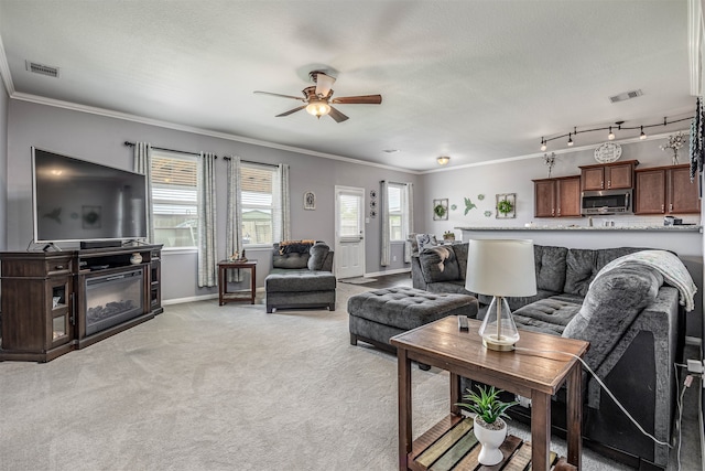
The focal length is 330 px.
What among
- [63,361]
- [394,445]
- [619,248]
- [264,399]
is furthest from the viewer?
[619,248]

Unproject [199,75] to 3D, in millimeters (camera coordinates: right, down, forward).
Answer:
(-1530, -1602, 3314)

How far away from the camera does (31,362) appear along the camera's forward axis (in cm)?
279

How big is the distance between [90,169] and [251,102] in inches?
73.8

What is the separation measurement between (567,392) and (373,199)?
6596 millimetres

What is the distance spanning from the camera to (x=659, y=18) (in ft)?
7.96

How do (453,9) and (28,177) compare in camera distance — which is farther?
(28,177)

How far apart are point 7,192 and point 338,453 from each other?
14.9 ft

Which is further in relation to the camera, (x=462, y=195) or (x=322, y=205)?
(x=462, y=195)

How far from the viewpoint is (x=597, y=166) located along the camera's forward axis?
600 centimetres

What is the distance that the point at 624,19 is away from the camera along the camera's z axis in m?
2.45

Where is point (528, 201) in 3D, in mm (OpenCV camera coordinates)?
(3769, -733, 7090)

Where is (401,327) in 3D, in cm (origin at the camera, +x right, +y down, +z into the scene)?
(40, 75, 272)

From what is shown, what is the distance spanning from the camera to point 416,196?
29.1ft

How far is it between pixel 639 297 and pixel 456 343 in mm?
804

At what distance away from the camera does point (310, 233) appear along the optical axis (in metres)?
6.55

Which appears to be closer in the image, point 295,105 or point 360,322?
point 360,322

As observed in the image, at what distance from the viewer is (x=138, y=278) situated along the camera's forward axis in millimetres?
3967

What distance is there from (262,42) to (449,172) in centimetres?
654

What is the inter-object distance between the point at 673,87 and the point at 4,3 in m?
6.07

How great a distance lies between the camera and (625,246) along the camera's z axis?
348 centimetres

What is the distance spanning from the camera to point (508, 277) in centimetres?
124

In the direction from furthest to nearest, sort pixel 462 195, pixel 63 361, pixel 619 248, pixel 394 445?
1. pixel 462 195
2. pixel 619 248
3. pixel 63 361
4. pixel 394 445
